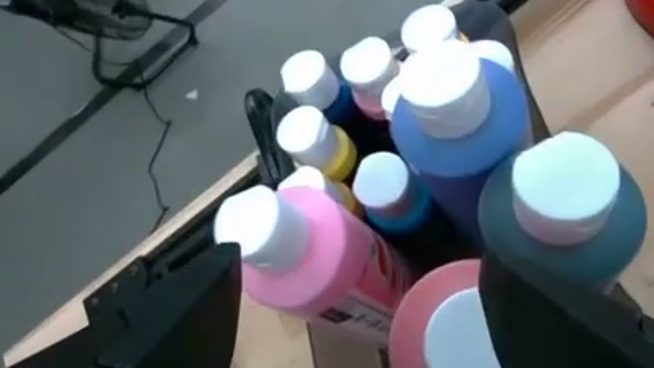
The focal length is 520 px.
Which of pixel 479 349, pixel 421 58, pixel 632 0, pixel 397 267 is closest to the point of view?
pixel 479 349

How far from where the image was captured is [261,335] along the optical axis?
1.132 ft

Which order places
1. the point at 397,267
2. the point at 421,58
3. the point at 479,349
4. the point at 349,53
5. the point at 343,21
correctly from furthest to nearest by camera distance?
the point at 343,21 → the point at 349,53 → the point at 397,267 → the point at 421,58 → the point at 479,349

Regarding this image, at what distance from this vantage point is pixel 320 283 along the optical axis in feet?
0.629

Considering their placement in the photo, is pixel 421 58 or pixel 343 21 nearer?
pixel 421 58

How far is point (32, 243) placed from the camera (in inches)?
67.02

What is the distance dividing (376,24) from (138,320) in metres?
1.472

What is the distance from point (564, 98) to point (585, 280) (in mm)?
195

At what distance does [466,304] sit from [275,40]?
1524 mm

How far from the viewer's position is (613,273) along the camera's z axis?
0.158 m

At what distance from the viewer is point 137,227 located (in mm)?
1543

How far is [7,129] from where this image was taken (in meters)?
1.971

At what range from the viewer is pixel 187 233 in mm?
379

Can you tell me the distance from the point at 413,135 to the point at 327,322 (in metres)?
0.084

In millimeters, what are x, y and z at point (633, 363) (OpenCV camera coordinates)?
(36, 21, 62)

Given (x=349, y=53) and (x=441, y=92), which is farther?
(x=349, y=53)

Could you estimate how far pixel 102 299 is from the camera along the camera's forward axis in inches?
14.83

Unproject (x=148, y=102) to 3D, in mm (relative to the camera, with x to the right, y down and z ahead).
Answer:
(-593, -272, 1716)

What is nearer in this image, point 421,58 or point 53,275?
point 421,58

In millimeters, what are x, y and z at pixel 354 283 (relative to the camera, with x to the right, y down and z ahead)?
(10, 38, 202)

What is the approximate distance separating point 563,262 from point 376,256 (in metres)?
0.081

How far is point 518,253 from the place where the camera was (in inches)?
6.23

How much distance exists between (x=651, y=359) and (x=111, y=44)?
206.0 cm
